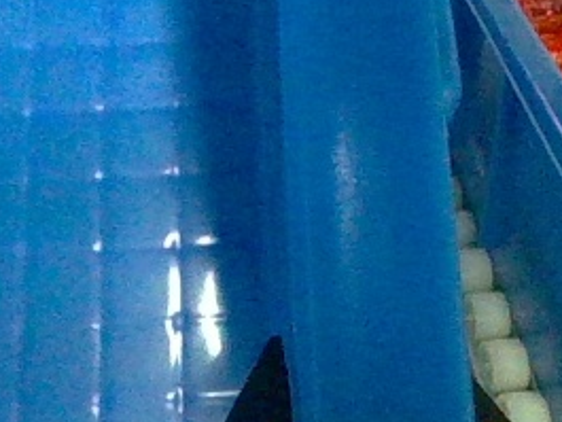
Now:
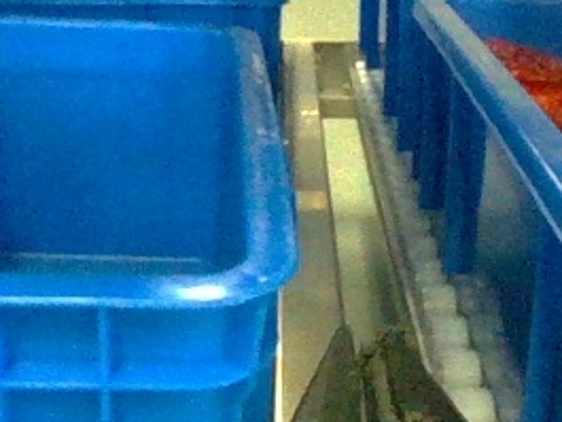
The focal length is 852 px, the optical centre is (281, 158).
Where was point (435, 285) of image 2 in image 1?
[469, 249]
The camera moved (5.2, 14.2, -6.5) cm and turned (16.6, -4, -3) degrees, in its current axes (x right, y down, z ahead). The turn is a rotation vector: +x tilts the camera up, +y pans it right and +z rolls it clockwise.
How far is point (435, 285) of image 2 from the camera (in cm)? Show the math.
Match in image 1: (469, 249)
Lens distortion: small
Without the rotation = (469, 249) rotated by (-16.6, 4, 3) degrees = (538, 532)
Disparity in y = 532 - 285 = 247 px
Pixels from centre = 532 - 158 = 374 px
Depth = (focal length * move down - pixels from centre * move ahead) / disparity = (852 * 14.2 - 374 * (-6.5)) / 247 = (12098.4 - (-2431)) / 247 = 14529.4 / 247 = 58.8 cm
